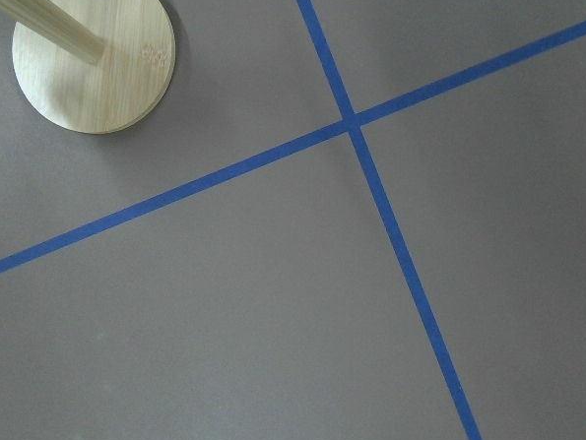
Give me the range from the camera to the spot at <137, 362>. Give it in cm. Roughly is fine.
That's 37 cm.
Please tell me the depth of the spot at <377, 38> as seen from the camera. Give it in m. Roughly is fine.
Its depth is about 0.35 m.
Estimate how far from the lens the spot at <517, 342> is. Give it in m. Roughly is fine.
Close to 0.35 m.
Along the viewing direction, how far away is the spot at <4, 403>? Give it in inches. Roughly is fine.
Roughly 15 in from the viewpoint.
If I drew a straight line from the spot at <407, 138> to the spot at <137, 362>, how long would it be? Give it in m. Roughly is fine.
approx 0.28 m
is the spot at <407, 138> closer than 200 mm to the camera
No
